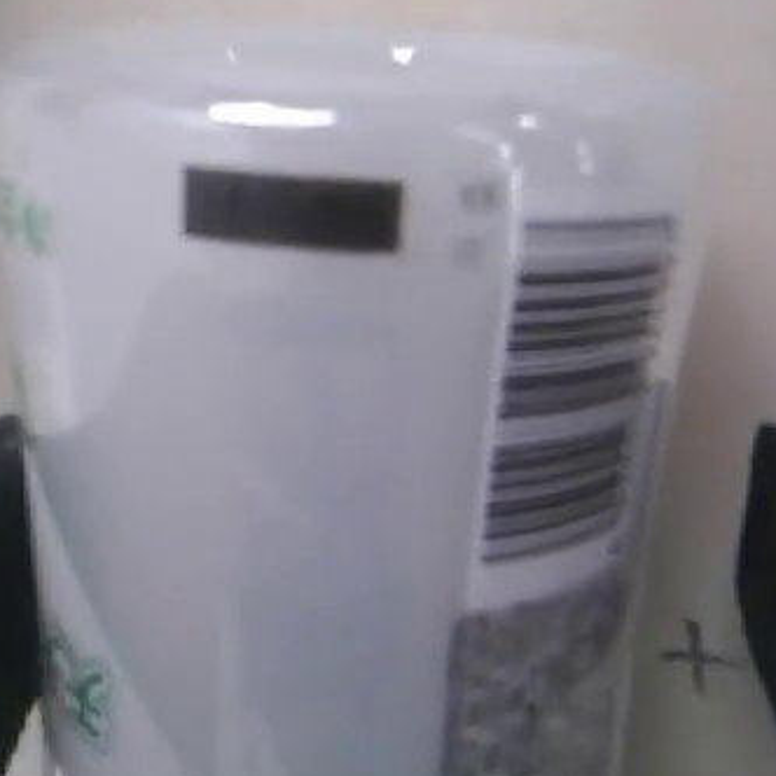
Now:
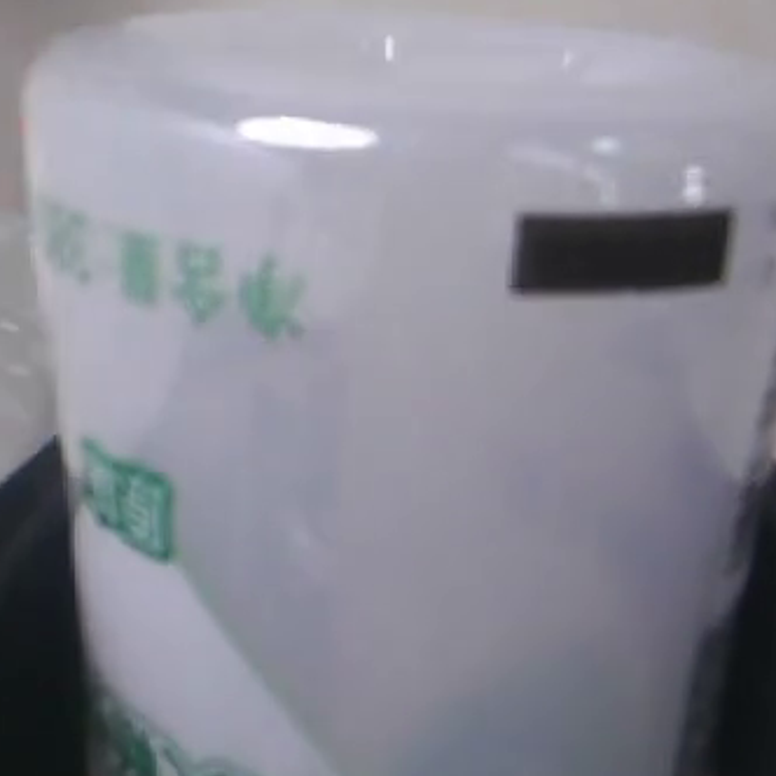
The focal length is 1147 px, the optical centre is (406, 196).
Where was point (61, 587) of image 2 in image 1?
on the gripper
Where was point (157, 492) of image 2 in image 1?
moved
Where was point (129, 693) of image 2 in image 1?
moved
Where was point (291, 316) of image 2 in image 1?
moved
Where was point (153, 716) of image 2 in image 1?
moved
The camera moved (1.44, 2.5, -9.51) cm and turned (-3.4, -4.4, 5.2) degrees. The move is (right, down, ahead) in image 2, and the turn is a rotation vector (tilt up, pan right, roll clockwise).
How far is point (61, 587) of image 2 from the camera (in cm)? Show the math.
In image 1: it moves with the camera, so can't triangulate
Depth ~ 9.3 cm
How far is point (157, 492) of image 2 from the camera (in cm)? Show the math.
In image 1: it moved, so can't triangulate
Depth ~ 7.8 cm
